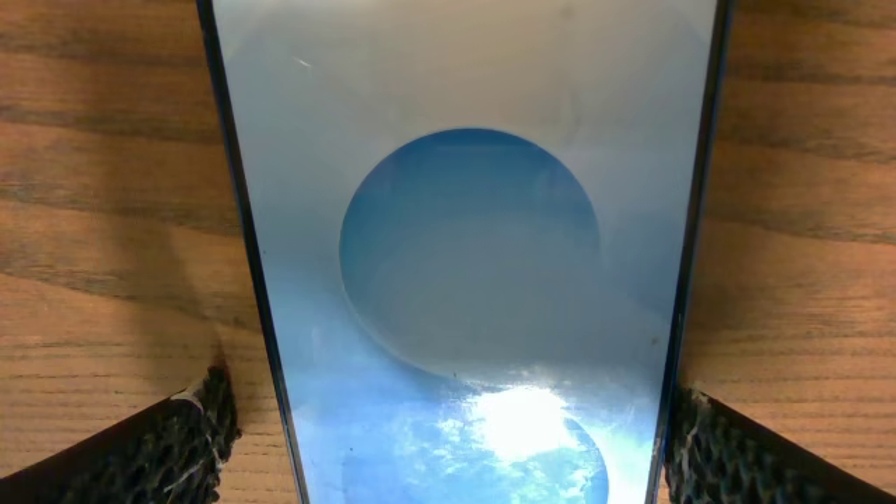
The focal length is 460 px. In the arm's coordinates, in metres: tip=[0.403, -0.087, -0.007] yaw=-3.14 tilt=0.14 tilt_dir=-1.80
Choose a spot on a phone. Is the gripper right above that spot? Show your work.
Phone: at (468, 137)
Going straight down, the gripper lands at: (447, 413)
Error right in the picture ~ 0.003 m
Error up in the picture ~ 0.056 m
Picture right, in the arm's axes = (cos(yaw), sin(yaw)) = (cos(-3.14), sin(-3.14)) = (-1.000, -0.002)
Picture up, in the arm's axes = (-sin(yaw), cos(yaw)) = (0.002, -1.000)
Move = error right * picture right + error up * picture up = 0.003 * (-1.000, -0.002) + 0.056 * (0.002, -1.000) = (-0.003, -0.056) m
New position = tip + move = (0.403, -0.087) + (-0.003, -0.056) = (0.400, -0.143) m
Length of the move = sqrt((-0.003)**2 + (-0.056)**2) = 0.056 m
Lined up (within 0.02 m)? 0.056 >= 0.02, so no
